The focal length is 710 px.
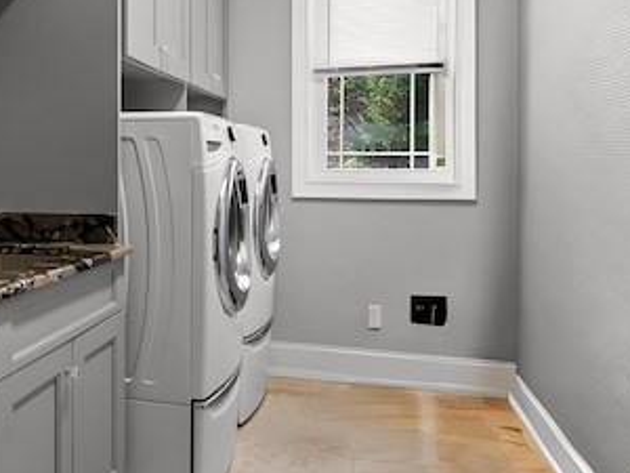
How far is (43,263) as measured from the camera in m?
1.90

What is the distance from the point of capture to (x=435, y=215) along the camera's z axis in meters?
3.74

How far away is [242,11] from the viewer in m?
3.76

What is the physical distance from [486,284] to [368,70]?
1.22 metres

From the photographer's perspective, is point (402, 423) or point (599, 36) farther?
point (402, 423)

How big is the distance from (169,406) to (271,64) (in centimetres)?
208

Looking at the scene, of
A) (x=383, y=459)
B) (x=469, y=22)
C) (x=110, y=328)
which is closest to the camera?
(x=110, y=328)

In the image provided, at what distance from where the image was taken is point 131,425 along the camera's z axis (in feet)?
7.64

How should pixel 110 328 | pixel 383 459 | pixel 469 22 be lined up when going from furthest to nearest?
pixel 469 22
pixel 383 459
pixel 110 328

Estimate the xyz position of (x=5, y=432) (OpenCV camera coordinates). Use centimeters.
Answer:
(-67, 42, 149)

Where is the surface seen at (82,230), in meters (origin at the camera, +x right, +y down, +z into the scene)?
(-0.77, -0.02, 2.28)

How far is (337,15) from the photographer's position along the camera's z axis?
3764 millimetres

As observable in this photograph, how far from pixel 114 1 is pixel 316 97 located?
1.81 m

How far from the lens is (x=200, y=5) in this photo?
319cm

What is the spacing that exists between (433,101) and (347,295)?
3.57 feet

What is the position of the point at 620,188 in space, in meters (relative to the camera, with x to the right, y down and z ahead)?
(0.85, -0.15, 2.22)

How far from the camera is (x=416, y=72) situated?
12.2 ft

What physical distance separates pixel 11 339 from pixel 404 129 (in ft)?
8.80

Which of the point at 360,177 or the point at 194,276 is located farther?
the point at 360,177

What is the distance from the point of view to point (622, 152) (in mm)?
2197

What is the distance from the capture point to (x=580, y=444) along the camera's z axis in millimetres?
2647

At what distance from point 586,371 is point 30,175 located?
6.35 feet

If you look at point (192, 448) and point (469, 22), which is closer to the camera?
point (192, 448)
